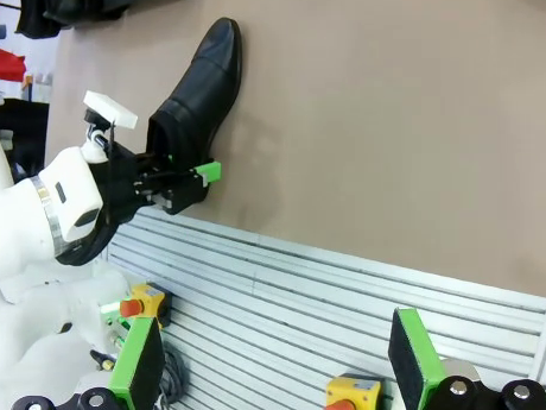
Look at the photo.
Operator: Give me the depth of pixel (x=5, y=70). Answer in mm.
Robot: 1666 mm
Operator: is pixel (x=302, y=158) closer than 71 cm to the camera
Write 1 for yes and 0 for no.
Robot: 1
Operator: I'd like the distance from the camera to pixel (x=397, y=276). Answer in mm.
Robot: 590 mm
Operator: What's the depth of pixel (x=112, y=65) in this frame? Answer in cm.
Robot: 78 cm
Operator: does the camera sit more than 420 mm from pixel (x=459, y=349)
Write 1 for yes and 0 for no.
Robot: 1
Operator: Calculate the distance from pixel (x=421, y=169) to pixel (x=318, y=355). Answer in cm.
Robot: 38 cm
